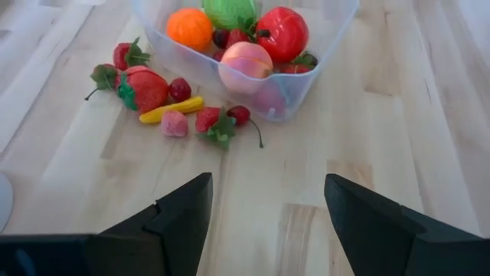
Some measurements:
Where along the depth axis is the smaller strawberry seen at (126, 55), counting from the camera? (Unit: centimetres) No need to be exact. The depth is 26 centimetres.
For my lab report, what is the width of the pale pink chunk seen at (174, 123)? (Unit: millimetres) Somewhere near 27 millimetres.
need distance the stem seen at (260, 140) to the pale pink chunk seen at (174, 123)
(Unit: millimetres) It's about 85 millimetres.
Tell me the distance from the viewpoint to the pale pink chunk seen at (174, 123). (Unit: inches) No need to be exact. It's about 9 inches away.
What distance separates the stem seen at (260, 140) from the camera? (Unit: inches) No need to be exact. 10 inches or so.
